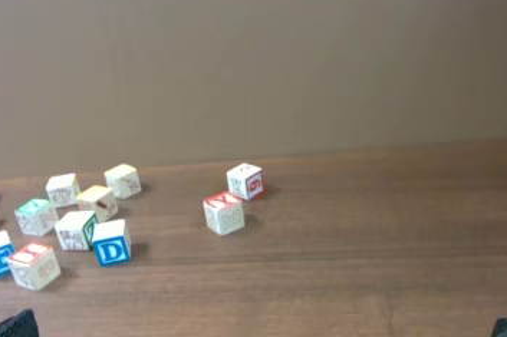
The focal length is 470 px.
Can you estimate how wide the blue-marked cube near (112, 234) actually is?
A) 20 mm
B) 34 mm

B

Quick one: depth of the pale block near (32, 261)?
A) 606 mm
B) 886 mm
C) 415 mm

C

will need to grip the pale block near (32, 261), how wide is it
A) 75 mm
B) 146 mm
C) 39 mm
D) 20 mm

C

